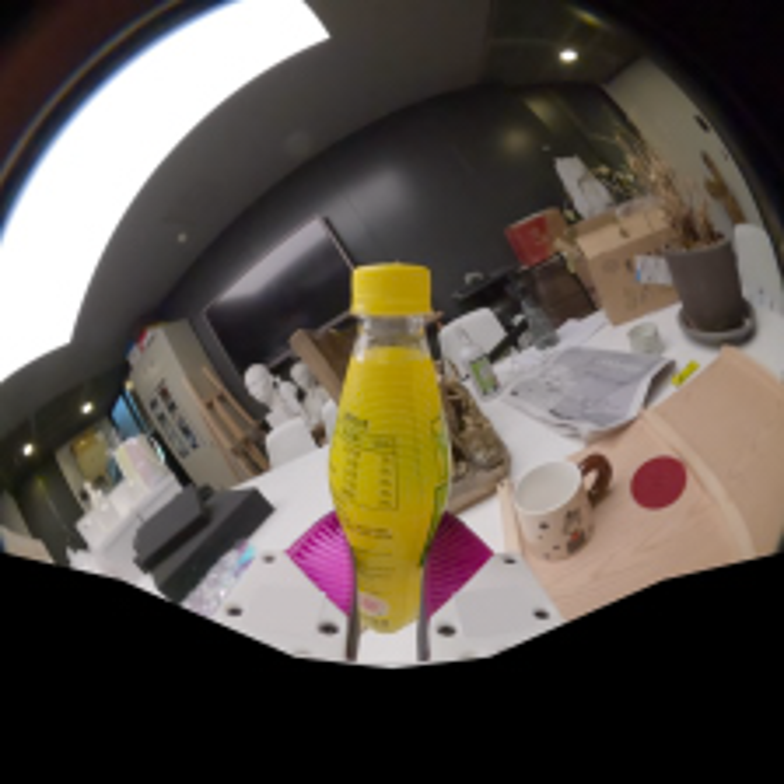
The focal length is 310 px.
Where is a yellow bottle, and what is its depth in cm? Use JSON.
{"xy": [390, 460], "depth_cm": 9.7}
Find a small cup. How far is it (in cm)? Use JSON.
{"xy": [540, 495], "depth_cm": 33.5}
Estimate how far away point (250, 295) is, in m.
2.426
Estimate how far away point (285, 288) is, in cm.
237.8
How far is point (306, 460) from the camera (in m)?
1.237
